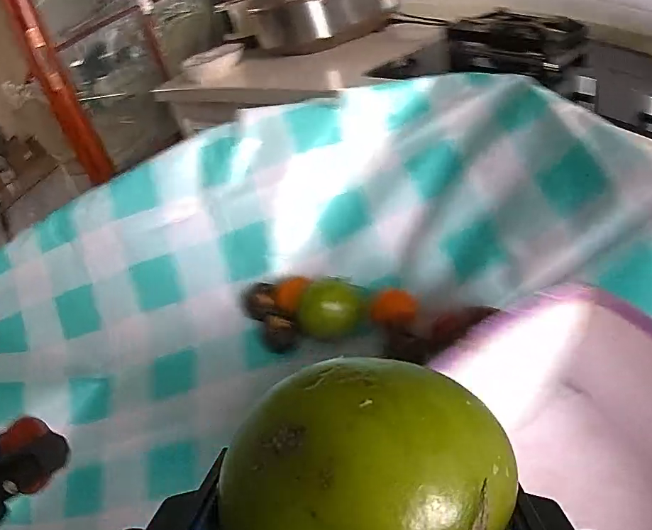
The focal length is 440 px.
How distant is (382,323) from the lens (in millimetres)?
398

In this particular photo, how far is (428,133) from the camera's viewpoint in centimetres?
46.9

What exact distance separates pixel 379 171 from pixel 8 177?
4.75 meters

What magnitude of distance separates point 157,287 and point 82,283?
0.10 metres

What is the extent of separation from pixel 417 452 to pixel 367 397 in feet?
0.05

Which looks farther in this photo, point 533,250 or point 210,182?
point 210,182

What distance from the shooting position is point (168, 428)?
1.268ft

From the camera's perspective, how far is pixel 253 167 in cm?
48.1

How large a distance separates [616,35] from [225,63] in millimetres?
898

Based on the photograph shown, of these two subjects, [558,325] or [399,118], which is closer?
[558,325]

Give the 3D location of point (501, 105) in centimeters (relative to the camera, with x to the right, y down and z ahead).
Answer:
(18.2, -18.0, 42.3)

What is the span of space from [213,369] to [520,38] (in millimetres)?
689

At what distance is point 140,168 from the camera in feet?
1.56

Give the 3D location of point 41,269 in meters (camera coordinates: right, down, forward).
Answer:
(-0.356, -0.011, 0.464)

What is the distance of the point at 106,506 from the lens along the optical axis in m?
0.33

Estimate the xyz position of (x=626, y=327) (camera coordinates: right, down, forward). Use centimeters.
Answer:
(19.7, 3.3, 23.6)

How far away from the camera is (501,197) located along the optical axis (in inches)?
14.65

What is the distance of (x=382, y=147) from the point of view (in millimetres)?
487

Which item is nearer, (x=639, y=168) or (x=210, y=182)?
(x=639, y=168)

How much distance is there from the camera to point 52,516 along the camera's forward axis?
33.4 cm

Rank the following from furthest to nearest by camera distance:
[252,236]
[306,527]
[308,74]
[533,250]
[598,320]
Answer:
[308,74] > [252,236] > [533,250] > [598,320] > [306,527]

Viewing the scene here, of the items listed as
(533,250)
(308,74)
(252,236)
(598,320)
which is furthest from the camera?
(308,74)

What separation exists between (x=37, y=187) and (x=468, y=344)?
4426 mm
